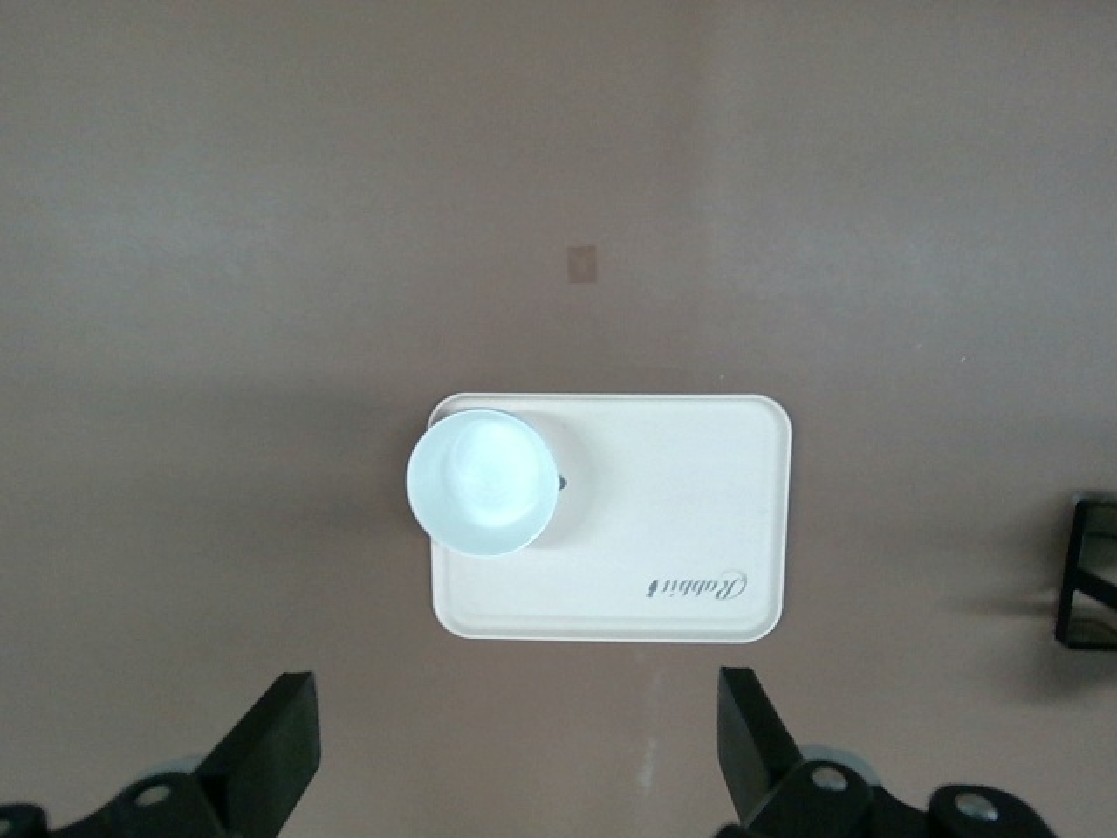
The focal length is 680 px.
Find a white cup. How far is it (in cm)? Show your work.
Location: (480, 480)
Edge pixels: (407, 484), (559, 484)
Size in pixels = 559 − 407 = 152 px
Physical size ≈ 12.0 cm
Distance = focal length × physical size ÷ size in pixels = 680 × 12.0 ÷ 152 = 53.7 cm
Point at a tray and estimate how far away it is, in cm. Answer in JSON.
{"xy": [698, 526], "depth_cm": 58.4}
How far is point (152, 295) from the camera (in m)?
0.571
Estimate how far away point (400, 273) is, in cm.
56.1
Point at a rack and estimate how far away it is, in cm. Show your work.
Location: (1091, 578)
Edge pixels: (1085, 494), (1085, 650)
Size in pixels = 650 − 494 = 156 px
Physical size ≈ 13.5 cm
Distance = focal length × physical size ÷ size in pixels = 680 × 13.5 ÷ 156 = 58.8 cm
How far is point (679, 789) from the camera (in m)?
0.623
